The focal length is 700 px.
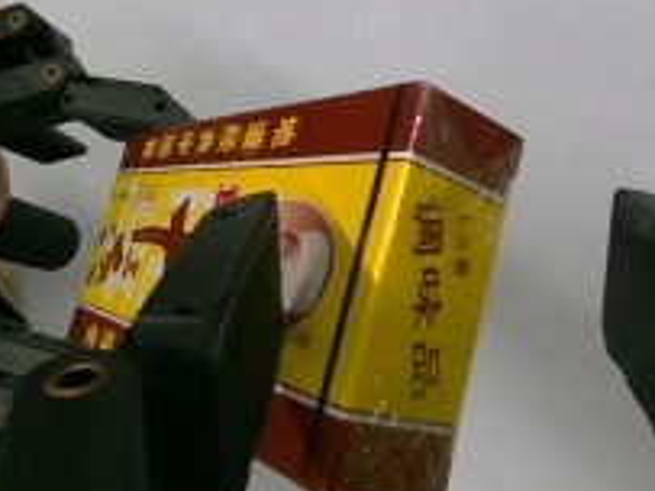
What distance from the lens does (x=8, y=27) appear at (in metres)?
0.199

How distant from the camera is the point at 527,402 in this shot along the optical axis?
0.807 ft

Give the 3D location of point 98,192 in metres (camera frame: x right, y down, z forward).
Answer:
(-0.115, -0.028, 0.365)

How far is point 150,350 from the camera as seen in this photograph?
0.070 m

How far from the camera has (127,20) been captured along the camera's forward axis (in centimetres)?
40.3

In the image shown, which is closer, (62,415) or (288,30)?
(62,415)

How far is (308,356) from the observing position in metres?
0.107

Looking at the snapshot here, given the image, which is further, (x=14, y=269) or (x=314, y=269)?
(x=14, y=269)

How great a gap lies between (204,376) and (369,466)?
0.040 m

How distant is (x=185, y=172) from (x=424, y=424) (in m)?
0.083

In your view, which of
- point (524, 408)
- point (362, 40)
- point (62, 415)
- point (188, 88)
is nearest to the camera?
point (62, 415)

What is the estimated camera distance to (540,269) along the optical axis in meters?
0.260

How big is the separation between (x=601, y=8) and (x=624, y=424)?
0.171 m

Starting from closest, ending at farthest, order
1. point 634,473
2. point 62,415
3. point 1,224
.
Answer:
point 62,415, point 634,473, point 1,224

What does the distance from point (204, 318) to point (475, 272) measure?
53 mm

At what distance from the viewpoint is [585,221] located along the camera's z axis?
0.258 metres

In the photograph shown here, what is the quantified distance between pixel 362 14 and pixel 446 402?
0.266m

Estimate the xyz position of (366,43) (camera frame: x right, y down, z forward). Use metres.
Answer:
(0.019, -0.097, 0.330)

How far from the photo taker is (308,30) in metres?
0.347

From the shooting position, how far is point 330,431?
0.099 meters

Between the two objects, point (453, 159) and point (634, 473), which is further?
point (634, 473)

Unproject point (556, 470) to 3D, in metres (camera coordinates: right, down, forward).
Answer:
(0.077, 0.075, 0.235)

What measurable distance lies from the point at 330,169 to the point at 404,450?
0.044 metres
